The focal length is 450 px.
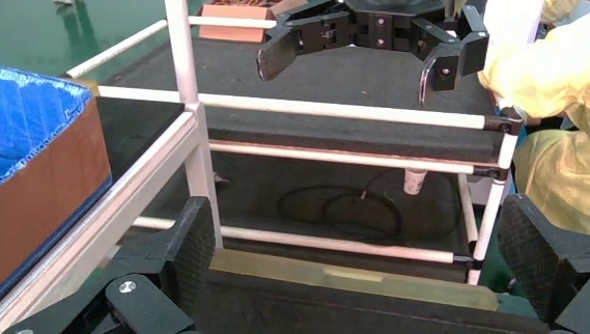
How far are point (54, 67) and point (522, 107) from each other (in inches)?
111.09

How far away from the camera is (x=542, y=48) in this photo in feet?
3.367

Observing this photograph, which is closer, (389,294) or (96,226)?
(96,226)

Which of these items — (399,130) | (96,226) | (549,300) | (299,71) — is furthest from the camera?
(299,71)

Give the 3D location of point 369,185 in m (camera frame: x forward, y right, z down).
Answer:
(1.529, 0.257, 0.063)

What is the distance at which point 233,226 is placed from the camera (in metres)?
1.354

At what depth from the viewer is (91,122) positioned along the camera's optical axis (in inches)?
15.12

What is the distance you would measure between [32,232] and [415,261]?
3.401 ft

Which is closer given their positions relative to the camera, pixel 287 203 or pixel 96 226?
pixel 96 226

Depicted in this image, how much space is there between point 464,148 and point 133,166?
72.8 cm

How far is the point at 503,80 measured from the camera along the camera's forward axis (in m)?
1.037

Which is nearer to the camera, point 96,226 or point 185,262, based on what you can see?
point 185,262

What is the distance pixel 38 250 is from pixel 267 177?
1.234 metres

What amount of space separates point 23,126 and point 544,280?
1.459ft

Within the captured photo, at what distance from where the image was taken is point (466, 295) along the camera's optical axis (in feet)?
1.887

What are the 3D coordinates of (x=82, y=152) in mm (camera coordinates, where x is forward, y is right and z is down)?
(382, -172, -11)

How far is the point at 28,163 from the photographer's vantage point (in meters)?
0.309

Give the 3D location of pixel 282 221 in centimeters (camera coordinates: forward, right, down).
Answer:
(136.8, -3.5, 16.6)

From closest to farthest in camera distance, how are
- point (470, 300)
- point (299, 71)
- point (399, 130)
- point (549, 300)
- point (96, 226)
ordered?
point (549, 300) < point (96, 226) < point (470, 300) < point (399, 130) < point (299, 71)

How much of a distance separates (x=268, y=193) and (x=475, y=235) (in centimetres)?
66.3

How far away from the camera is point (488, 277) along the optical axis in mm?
1419

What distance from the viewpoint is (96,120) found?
1.293ft

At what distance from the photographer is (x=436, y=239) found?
4.232ft
